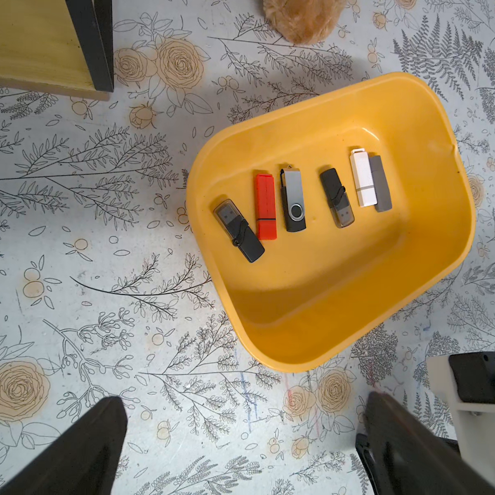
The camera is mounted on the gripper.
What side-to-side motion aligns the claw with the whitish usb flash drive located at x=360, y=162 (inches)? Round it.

Measured sideways from the fingers, the position of the whitish usb flash drive located at x=360, y=162 is 5 inches to the right.

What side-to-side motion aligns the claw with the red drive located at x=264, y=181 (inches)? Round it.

Measured sideways from the fingers, the position of the red drive located at x=264, y=181 is 1 inch to the right.

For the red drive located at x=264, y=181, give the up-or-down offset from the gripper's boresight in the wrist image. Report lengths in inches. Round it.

On the wrist cam picture, the red drive located at x=264, y=181 is away from where the fingers aim, vertically, by 1 inch up.

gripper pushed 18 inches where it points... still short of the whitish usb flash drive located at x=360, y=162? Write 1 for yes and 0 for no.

0

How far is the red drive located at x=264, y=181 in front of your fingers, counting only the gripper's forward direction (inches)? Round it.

Looking down the gripper's axis, the fingertips are behind the red drive located at x=264, y=181 by 7 inches.

